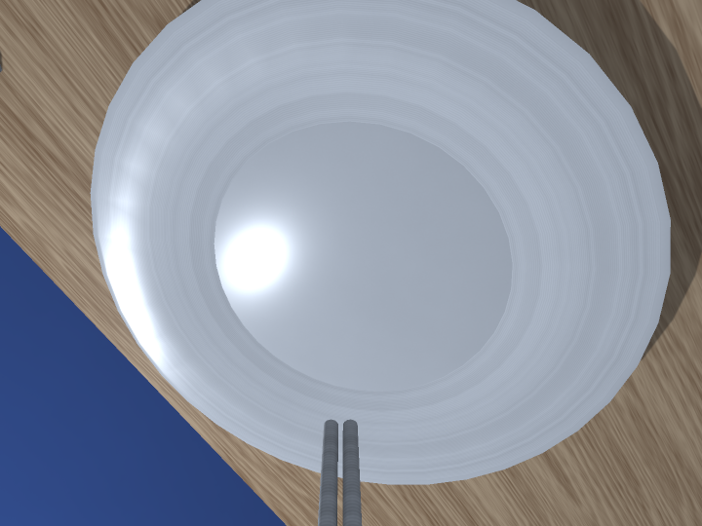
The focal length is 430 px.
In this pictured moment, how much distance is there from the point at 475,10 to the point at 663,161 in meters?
0.097

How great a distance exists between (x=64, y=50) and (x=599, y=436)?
1.094 feet

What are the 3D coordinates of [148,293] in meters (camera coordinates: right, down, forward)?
(-0.110, 0.017, 0.236)

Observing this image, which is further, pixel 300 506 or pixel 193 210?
pixel 300 506

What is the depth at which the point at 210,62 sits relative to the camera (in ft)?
0.568

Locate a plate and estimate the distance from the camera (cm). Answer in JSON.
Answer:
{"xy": [382, 228], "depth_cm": 20.4}

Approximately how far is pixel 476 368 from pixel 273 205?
134 millimetres

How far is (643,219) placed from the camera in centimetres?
16.3

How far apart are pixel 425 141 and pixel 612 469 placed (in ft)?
0.707

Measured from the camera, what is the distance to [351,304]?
227 millimetres

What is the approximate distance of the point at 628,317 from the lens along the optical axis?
0.598ft

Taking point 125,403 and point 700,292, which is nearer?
point 700,292

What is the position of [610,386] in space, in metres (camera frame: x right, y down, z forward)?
(0.118, 0.056, 0.196)

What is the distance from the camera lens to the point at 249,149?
199mm

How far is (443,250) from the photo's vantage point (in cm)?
20.3

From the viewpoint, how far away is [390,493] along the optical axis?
0.972 feet

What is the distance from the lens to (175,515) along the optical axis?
61.4 centimetres

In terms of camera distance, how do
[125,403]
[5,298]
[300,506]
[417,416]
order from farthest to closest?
[125,403], [5,298], [300,506], [417,416]
